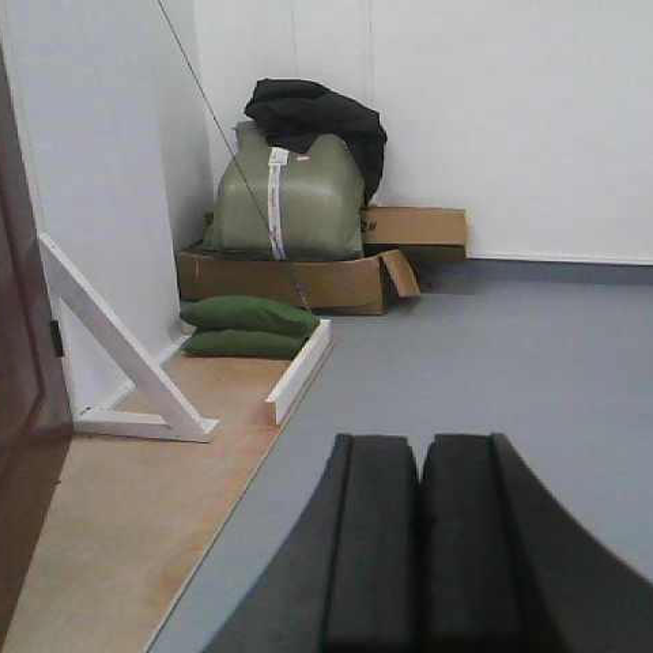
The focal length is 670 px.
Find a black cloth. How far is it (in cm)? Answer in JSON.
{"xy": [291, 109], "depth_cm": 273.6}
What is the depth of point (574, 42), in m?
2.806
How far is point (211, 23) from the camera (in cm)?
295.9
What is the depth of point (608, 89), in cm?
284.9
